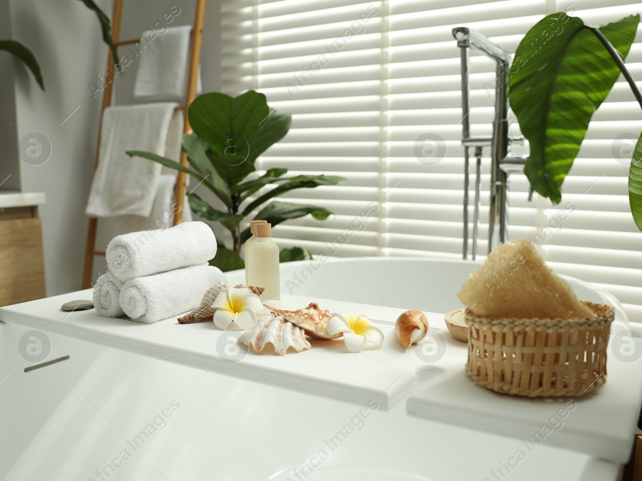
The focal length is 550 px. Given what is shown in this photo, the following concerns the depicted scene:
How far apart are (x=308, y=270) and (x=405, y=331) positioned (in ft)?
2.36

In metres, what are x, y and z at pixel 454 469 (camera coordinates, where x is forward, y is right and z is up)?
(1.13, 0.28, -0.47)

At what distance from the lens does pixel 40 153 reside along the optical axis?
223 cm

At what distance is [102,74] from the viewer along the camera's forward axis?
2487 millimetres

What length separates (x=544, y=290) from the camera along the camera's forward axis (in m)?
0.62

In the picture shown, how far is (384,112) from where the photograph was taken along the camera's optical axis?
1.92m

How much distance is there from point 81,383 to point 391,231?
1.16 m

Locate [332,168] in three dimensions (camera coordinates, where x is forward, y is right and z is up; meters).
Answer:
(2.03, 0.04, 0.26)

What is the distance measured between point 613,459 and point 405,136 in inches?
57.3

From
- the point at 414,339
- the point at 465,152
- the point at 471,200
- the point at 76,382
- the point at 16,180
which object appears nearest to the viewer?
the point at 414,339

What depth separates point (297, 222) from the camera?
83.8 inches

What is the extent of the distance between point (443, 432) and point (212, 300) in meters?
0.60

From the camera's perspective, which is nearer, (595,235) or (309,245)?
(595,235)

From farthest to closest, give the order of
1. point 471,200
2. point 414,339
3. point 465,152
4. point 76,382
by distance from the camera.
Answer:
point 471,200
point 465,152
point 76,382
point 414,339

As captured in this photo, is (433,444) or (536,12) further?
(536,12)

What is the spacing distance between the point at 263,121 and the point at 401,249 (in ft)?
2.11

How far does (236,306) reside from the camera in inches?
34.2

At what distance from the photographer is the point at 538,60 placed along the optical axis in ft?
2.68

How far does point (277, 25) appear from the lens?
2.11 meters

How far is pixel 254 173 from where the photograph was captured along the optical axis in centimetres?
223

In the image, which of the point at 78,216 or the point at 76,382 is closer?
the point at 76,382

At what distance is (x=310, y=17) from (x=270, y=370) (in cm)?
167

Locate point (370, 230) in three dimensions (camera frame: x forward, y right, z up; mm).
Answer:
(1975, 179, 34)
